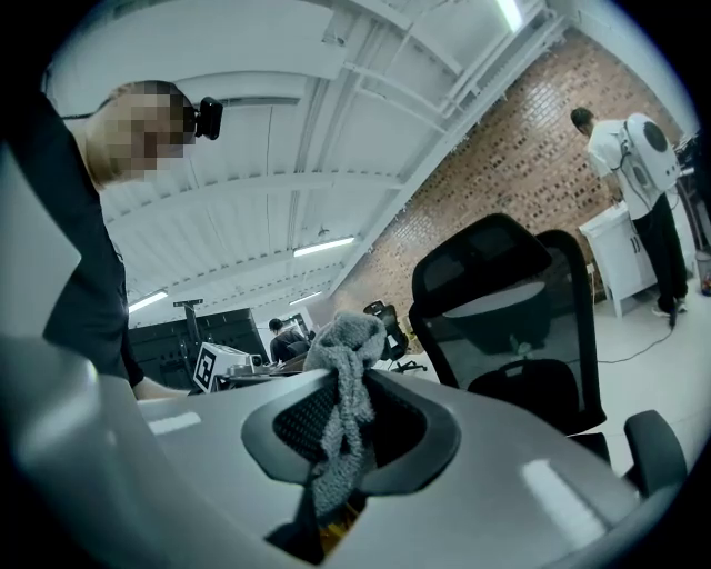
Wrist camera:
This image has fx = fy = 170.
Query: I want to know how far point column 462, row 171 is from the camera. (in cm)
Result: 174 cm.
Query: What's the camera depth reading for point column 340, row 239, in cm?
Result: 291 cm.
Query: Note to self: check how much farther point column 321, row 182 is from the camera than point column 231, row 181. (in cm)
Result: 49 cm.
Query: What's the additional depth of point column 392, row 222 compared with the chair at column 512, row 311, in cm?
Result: 270 cm.
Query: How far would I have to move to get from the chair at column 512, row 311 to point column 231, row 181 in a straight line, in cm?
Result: 233 cm.
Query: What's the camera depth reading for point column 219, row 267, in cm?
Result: 248 cm.
